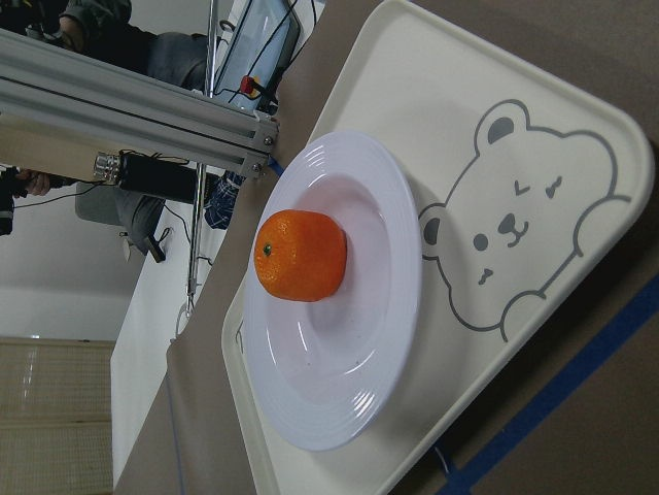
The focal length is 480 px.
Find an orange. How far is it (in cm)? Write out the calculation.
Pixel: (301, 248)
Edge pixels: (255, 251), (345, 260)
Size in the image = sqrt((345 - 255)**2 + (260 - 251)**2) = 90 px
True size ~ 6.7 cm
Distance = focal length * true size / size in the image = 480 * 6.7 / 90 = 35.7 cm
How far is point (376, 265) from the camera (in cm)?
33.3
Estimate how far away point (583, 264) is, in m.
0.203
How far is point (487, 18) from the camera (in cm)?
28.9
